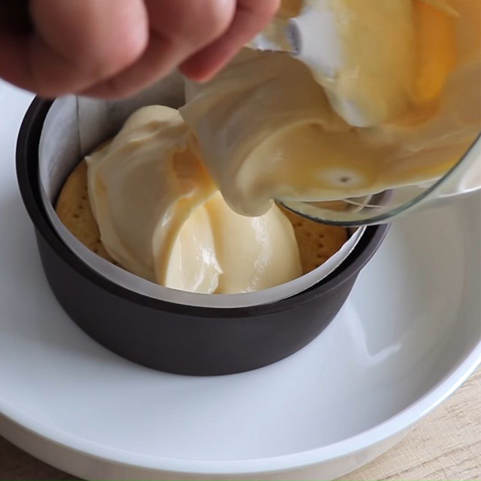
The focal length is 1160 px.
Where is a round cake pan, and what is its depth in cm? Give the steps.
Location: (176, 321)
Endpoints: (38, 246), (308, 342)
Size in the image = sqrt((308 - 38)**2 + (342 - 246)**2) = 287 px
Physical size ~ 12.2 cm
Depth = focal length * physical size / size in the image = 1160 * 12.2 / 287 = 49.3 cm
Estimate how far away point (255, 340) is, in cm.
49.5
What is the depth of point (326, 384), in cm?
52.0
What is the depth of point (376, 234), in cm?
50.4
